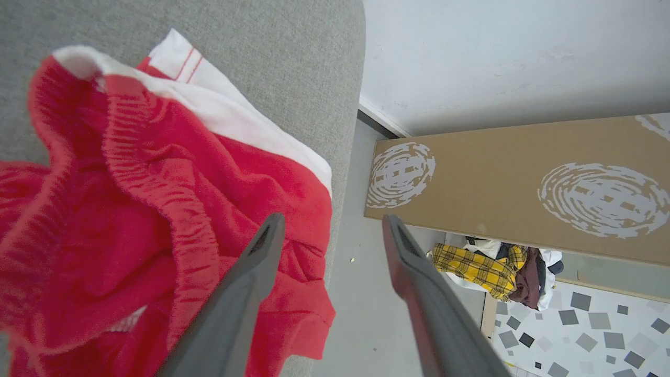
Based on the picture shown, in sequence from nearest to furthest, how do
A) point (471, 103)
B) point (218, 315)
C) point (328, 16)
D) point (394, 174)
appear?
point (218, 315)
point (328, 16)
point (471, 103)
point (394, 174)

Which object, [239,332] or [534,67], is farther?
[534,67]

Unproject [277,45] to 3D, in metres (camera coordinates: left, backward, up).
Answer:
(0.038, -0.179, 0.098)

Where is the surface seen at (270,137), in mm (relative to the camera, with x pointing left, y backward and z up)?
(34, -143, 27)

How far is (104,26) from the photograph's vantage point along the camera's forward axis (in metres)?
0.111

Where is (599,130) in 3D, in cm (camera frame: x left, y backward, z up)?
(-47.6, -43.6, 10.0)

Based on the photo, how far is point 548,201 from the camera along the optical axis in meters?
0.473

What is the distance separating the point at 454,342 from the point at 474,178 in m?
0.592

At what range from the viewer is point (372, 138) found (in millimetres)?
753

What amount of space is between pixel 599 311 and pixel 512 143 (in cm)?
131.0

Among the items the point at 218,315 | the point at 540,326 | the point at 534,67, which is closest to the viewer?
the point at 218,315

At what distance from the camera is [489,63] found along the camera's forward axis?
1.465ft

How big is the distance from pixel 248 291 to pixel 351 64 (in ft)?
0.753

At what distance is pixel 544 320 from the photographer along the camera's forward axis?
133.0cm

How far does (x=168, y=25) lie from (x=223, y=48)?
2.9 cm

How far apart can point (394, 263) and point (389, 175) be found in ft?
2.119

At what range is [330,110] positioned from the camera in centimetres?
22.0

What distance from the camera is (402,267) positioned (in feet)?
0.274

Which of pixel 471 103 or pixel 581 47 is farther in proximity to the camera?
pixel 471 103

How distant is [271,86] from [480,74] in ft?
1.530

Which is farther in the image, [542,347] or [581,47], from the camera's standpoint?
[542,347]

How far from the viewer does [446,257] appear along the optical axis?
1009 mm

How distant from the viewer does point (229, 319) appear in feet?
0.208
